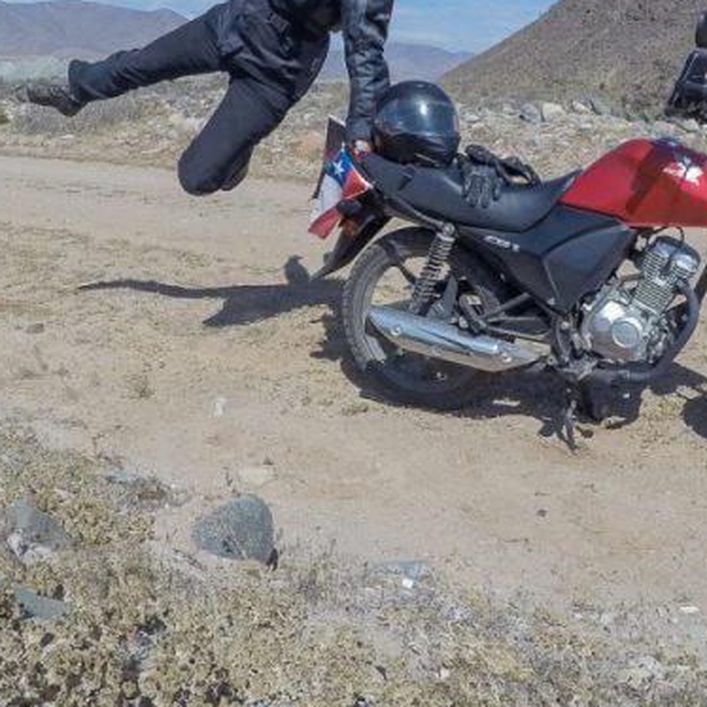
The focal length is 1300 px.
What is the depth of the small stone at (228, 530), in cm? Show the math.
Edge pixels: (190, 532), (276, 532)
Actual size ≈ 28.4 cm
Apparent size = 276 − 190 = 86 px
Depth = focal length × actual size / apparent size = 1300 × 28.4 / 86 = 429.3 cm
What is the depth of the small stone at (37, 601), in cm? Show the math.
Edge pixels: (14, 596), (64, 614)
Actual size ≈ 14.8 cm
Apparent size = √((64 − 14)² + (614 − 596)²) = 53 px
Depth = focal length × actual size / apparent size = 1300 × 14.8 / 53 = 363.0 cm
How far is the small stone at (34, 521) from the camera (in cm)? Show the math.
Edge pixels: (7, 510), (67, 544)
Actual size ≈ 22.1 cm
Apparent size = √((67 − 7)² + (544 − 510)²) = 69 px
Depth = focal length × actual size / apparent size = 1300 × 22.1 / 69 = 416.4 cm
